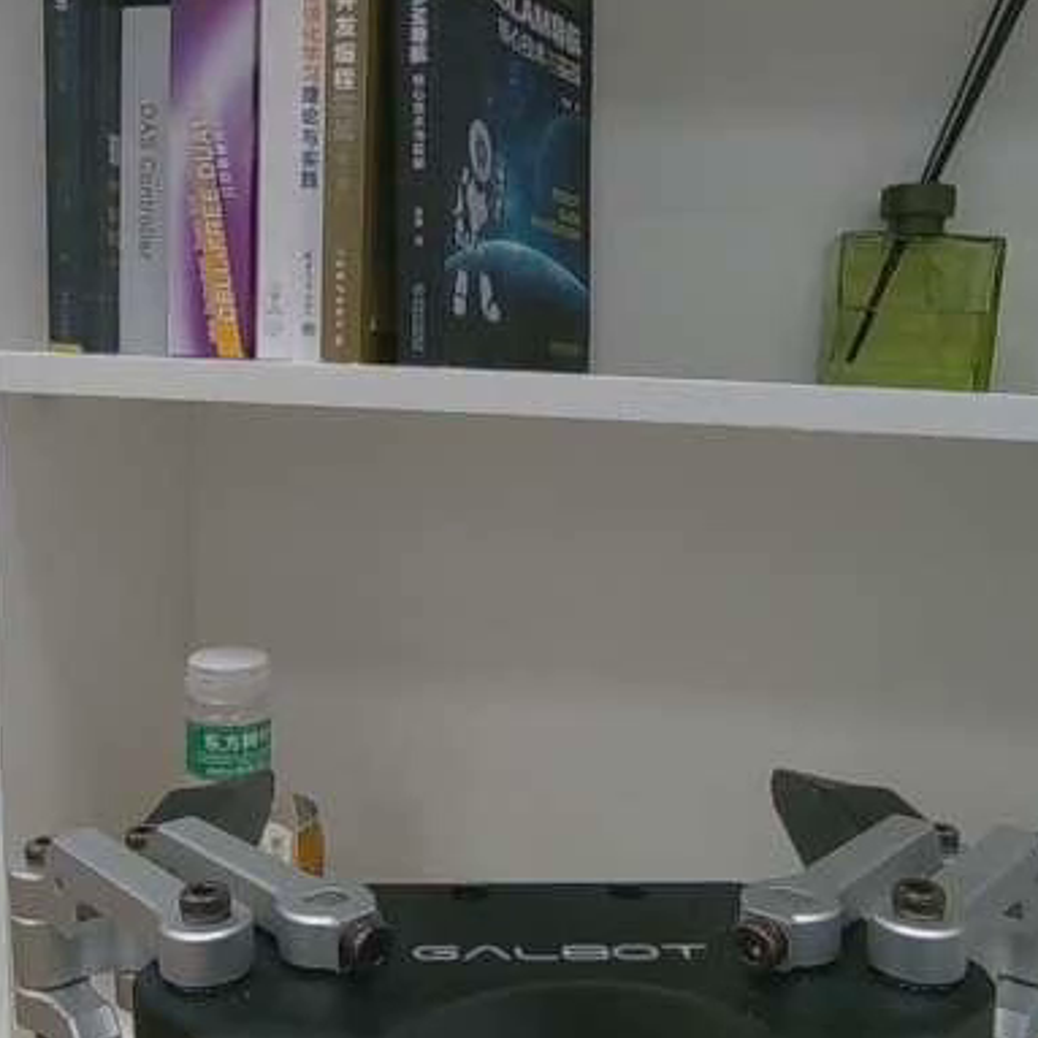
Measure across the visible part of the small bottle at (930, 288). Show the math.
Real size ≈ 8.7 cm
Edge pixels: (836, 279), (998, 296)
Apparent size = √((998 − 836)² + (296 − 279)²) = 163 px
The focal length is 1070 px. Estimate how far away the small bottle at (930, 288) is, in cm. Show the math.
Depth = focal length × real size ÷ apparent size = 1070 × 8.7 ÷ 163 = 57.1 cm
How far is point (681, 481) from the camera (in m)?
0.652
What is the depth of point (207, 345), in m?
0.501
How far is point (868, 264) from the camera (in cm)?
58.6
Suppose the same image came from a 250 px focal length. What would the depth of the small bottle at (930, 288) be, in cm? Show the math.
Depth = focal length × real size ÷ apparent size = 250 × 8.7 ÷ 163 = 13.3 cm
